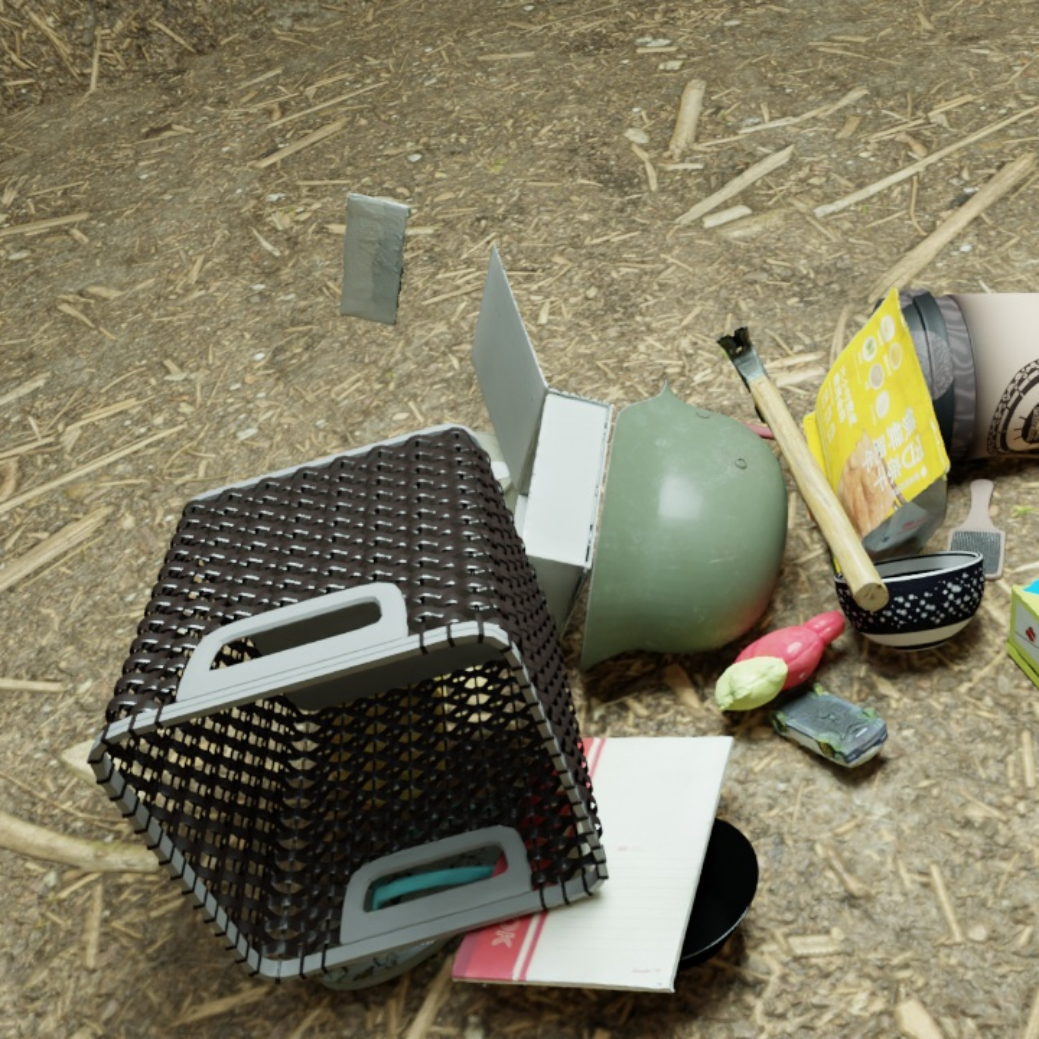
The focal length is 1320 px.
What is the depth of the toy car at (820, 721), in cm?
101.5
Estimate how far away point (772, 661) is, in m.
1.030
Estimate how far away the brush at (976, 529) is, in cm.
118.5
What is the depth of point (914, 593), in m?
1.038
